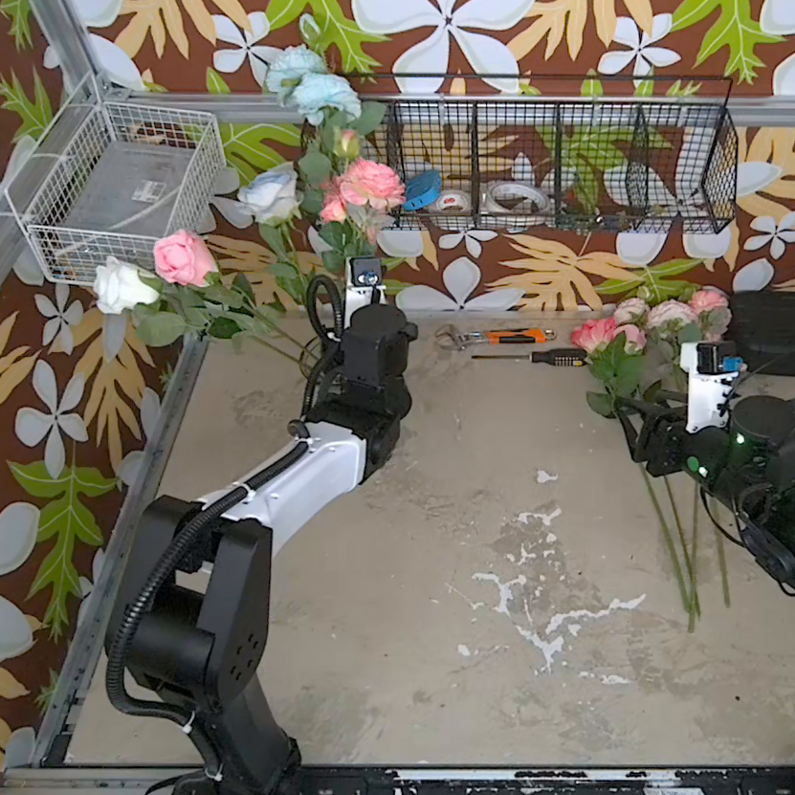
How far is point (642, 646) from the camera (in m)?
0.875
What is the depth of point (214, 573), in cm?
47.6
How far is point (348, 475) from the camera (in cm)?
64.7
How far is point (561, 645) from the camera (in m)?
0.876
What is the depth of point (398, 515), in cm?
99.8
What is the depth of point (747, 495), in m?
0.612
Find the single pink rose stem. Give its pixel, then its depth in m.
(631, 314), 1.180 m
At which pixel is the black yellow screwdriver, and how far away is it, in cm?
(576, 357), 114.2 cm
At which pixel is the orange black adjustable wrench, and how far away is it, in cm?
(446, 334), 119.7 cm
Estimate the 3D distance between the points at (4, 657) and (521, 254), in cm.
87.8
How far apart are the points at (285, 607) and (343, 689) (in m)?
0.135
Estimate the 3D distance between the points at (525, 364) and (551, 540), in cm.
32.0
